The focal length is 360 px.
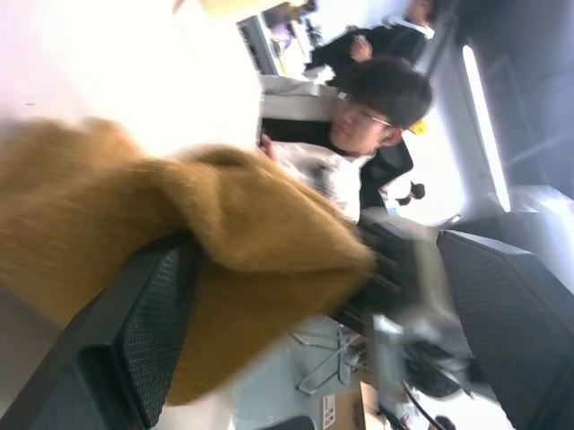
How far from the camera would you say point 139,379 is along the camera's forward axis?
6.3cm

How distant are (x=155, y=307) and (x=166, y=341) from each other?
0.034 ft

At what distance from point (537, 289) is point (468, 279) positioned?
21 millimetres

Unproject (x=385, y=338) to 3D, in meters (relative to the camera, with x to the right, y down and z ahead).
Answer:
(0.042, 0.052, 0.151)

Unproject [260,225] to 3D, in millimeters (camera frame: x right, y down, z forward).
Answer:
(-7, 2, 92)

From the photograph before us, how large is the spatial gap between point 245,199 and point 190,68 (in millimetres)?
250

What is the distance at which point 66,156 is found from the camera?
0.110 metres

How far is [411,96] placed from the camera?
2.827 feet

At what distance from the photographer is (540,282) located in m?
0.067

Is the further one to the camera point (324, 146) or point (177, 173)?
point (324, 146)

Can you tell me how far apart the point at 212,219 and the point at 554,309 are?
7.0 centimetres

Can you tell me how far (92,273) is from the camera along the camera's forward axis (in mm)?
86

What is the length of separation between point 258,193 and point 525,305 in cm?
6.4

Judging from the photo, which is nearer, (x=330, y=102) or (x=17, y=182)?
(x=17, y=182)

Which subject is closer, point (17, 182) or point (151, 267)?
point (151, 267)

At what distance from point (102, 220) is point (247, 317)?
0.159 feet

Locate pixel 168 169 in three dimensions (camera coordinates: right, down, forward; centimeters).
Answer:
(-2.7, -1.1, 8.1)

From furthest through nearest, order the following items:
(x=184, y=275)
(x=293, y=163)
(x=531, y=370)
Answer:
(x=293, y=163) → (x=184, y=275) → (x=531, y=370)

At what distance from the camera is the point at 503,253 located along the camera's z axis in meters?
0.076

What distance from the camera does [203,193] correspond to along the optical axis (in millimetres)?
83

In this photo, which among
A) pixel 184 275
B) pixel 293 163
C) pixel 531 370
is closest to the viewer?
pixel 531 370

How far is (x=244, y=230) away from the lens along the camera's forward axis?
9.0cm

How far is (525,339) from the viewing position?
0.066 m
